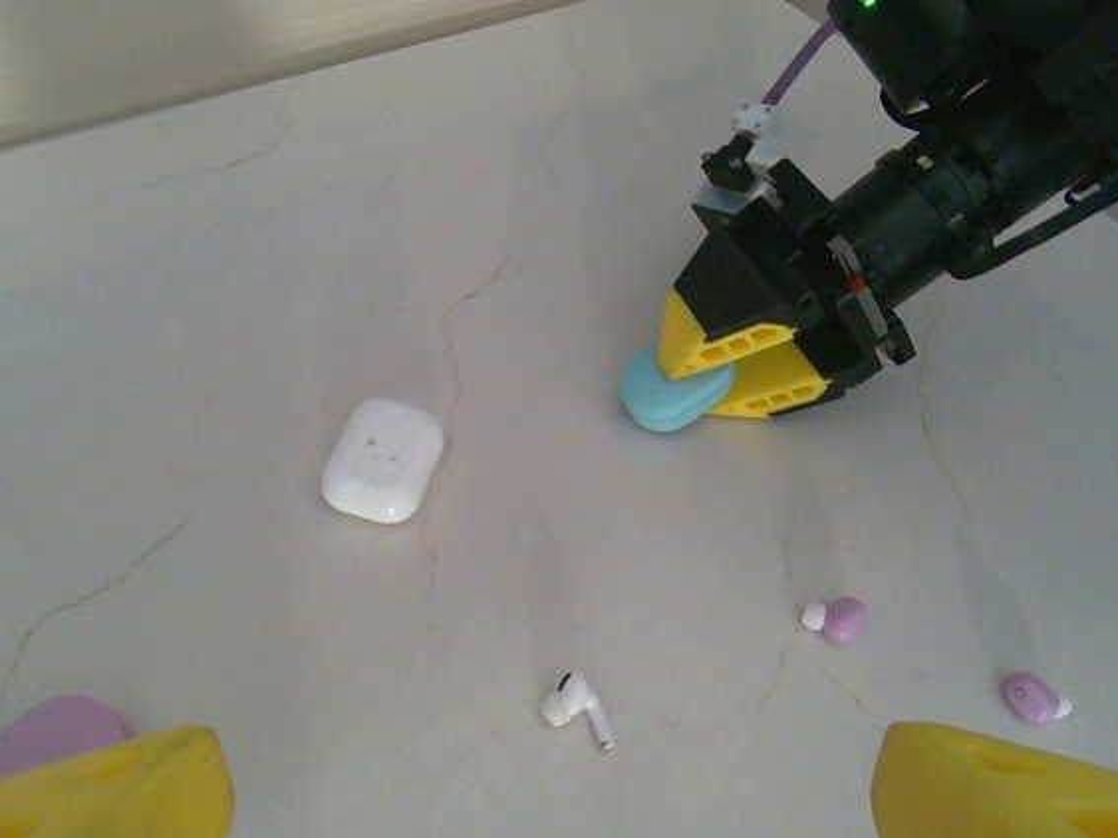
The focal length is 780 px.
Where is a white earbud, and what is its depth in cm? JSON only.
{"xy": [578, 705], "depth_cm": 30.4}
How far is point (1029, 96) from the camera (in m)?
0.30
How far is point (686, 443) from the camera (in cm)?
38.9
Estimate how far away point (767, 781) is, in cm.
30.4
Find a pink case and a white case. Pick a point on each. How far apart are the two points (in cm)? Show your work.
Pink case: at (38, 731), depth ≈ 25.7 cm
White case: at (384, 459), depth ≈ 33.8 cm
Gap in the image plane ≈ 13.6 cm
Depth gap = 33.8 - 25.7 = 8.1 cm
Straight-line distance = sqrt(gap in the image plane^2 + depth gap^2) = sqrt(13.6^2 + 8.1^2) = 15.8 cm
